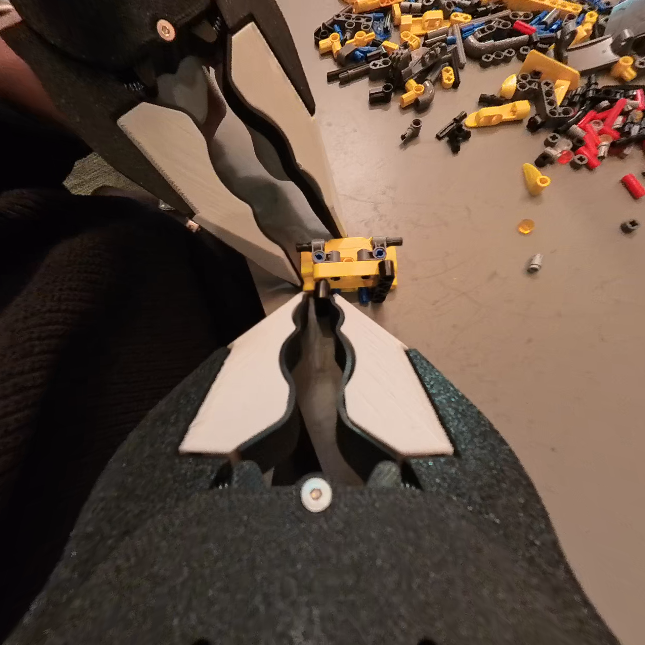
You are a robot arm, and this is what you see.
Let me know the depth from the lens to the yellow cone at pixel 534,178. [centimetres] Depth: 16.6 centimetres.
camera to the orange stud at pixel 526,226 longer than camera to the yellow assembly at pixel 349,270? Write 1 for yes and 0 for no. 1
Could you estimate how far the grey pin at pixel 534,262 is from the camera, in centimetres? The depth is 15.4 centimetres.
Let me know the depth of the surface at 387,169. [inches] It's roughly 7.2 inches from the lens.
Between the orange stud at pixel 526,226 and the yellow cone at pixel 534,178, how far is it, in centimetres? 3.1 centimetres
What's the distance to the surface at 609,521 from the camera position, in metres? Close to 0.125 metres.
